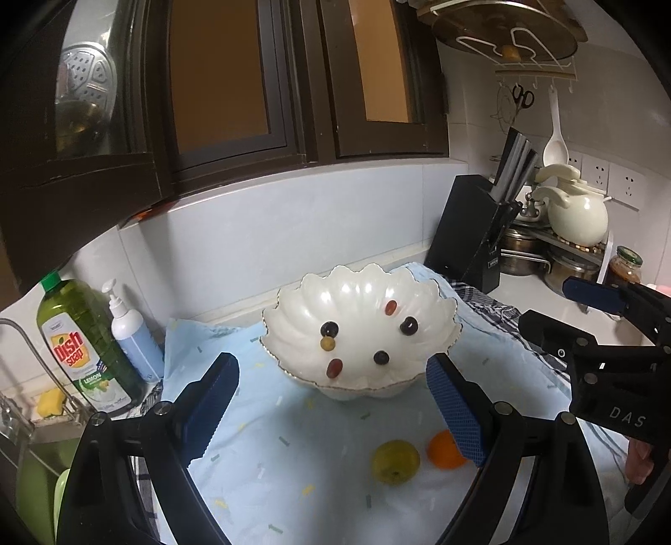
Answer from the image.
(1) Tell me the distance between the camera and pixel (x=278, y=211).
Solution: about 398 mm
(2) So how far away from us is pixel (x=360, y=406) in this picture?
Solution: about 291 mm
(3) How much depth separates pixel (x=171, y=309) from pixel (x=414, y=71)?
Solution: about 86 mm
(4) Range to pixel (x=268, y=167)?
Solution: about 467 mm
